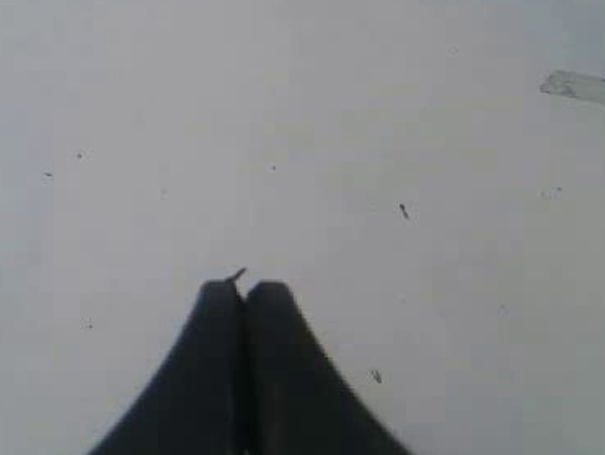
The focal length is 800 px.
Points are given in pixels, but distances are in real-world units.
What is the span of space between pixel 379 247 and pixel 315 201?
1.20 inches

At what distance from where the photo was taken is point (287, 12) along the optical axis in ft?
1.317

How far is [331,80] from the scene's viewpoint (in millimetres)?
368

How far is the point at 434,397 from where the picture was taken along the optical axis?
0.875 ft

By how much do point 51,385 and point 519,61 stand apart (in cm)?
27.1

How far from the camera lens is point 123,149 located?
0.317 m

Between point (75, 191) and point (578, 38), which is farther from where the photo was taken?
point (578, 38)

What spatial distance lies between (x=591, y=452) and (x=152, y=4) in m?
0.271

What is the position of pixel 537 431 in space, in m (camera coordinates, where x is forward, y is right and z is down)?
(0.265, 0.071, 0.061)

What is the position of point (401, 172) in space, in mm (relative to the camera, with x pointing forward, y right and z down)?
(333, 41, -23)

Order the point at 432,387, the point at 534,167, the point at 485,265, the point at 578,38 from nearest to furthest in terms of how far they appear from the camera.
the point at 432,387 < the point at 485,265 < the point at 534,167 < the point at 578,38

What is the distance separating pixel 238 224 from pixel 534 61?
18.8 cm

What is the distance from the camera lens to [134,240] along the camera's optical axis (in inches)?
11.32

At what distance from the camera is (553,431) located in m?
0.266

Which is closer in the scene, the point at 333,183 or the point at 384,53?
the point at 333,183

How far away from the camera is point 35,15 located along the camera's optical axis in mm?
370

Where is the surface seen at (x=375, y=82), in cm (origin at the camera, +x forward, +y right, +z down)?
(37.2, 3.4, -6.7)

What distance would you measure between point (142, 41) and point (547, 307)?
209 millimetres

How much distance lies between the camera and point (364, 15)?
0.408 meters

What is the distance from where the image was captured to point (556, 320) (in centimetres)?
29.5

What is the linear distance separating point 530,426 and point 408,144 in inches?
4.99

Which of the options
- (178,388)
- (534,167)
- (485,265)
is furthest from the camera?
(534,167)
